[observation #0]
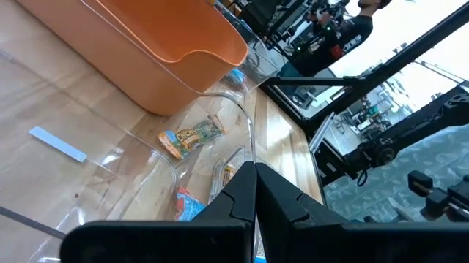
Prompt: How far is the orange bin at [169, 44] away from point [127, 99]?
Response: 16.6 centimetres

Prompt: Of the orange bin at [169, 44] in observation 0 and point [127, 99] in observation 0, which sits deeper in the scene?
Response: the orange bin at [169, 44] in observation 0

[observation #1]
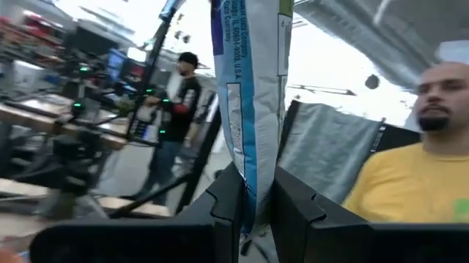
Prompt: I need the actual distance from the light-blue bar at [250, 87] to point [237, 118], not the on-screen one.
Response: 1.1 centimetres

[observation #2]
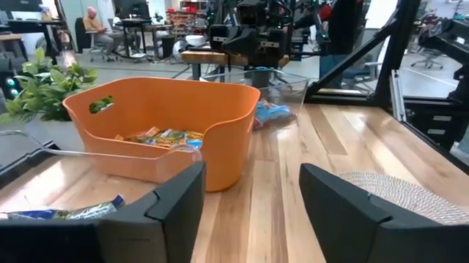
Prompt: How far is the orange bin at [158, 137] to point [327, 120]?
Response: 40.2 centimetres

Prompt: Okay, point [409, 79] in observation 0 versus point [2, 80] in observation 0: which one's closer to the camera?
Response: point [2, 80] in observation 0

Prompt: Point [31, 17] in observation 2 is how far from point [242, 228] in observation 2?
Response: 456.7 centimetres

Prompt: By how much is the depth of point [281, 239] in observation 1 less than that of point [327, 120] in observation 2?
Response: 51.1 centimetres

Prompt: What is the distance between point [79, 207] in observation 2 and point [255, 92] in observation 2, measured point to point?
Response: 30.6 centimetres

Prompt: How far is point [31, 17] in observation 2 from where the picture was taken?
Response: 332.9 centimetres

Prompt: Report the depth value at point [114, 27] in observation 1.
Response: 321.8 centimetres

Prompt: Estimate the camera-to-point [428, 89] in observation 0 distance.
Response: 335.4 centimetres

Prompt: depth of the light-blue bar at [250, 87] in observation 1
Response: 7.4 centimetres

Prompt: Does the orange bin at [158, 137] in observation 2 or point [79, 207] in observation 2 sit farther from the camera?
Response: the orange bin at [158, 137] in observation 2

